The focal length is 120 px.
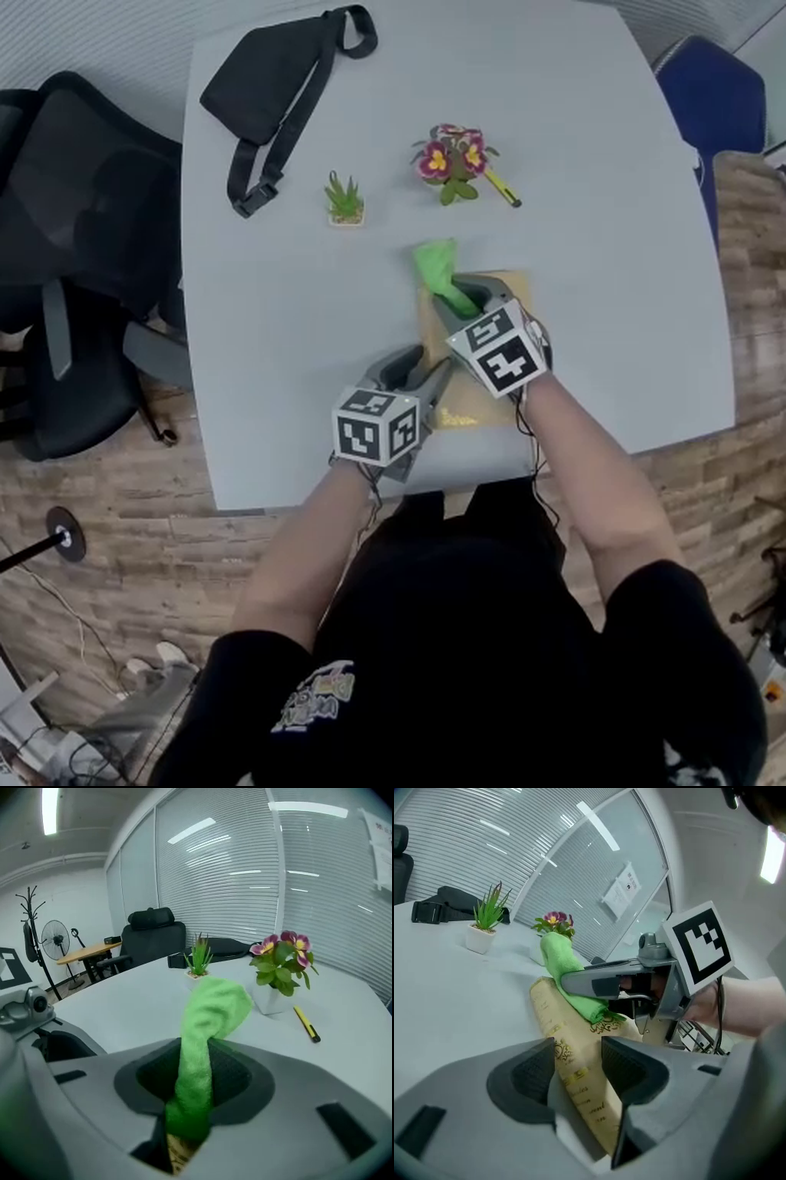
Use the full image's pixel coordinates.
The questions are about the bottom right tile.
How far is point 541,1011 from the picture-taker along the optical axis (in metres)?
0.128

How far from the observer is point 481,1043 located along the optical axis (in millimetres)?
70

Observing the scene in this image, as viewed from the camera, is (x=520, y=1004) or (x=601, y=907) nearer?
(x=520, y=1004)

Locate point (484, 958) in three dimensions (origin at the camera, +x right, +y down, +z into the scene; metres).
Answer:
(-0.193, -0.048, 0.160)

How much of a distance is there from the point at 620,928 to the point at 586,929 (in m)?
0.452

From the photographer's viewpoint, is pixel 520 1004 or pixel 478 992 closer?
pixel 478 992

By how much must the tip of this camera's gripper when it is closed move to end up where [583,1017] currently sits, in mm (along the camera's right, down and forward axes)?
(-1, -11, 27)

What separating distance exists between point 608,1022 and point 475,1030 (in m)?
0.152

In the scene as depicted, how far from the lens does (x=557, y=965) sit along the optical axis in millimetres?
144

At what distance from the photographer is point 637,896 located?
1031 mm

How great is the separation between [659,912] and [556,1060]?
2.292 m

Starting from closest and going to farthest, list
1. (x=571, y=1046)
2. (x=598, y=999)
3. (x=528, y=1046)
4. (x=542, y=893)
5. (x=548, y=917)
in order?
(x=528, y=1046) < (x=571, y=1046) < (x=598, y=999) < (x=548, y=917) < (x=542, y=893)

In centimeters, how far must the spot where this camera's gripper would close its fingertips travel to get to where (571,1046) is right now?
1.9

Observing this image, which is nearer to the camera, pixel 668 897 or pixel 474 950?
pixel 474 950

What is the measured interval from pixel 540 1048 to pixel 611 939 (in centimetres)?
130.6

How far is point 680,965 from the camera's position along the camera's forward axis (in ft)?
0.284

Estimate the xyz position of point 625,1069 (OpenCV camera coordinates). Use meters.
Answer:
(0.024, 0.054, 0.064)

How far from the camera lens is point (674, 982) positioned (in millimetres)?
92

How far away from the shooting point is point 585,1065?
0.086 metres

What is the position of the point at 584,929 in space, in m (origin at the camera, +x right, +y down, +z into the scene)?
(-0.043, -0.477, 0.948)

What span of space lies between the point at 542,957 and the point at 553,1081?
0.270m

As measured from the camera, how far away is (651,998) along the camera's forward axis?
11.5 centimetres

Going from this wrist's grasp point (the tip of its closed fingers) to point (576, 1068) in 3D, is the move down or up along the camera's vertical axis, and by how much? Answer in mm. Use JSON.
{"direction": "down", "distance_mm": 19}

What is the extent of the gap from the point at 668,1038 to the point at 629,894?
1.292 metres

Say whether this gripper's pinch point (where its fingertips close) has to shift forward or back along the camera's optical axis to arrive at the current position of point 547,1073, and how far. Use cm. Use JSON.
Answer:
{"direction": "back", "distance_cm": 3.4}

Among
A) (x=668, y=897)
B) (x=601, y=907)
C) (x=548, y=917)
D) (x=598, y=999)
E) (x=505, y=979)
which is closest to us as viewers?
(x=598, y=999)

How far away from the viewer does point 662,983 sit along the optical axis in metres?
0.103
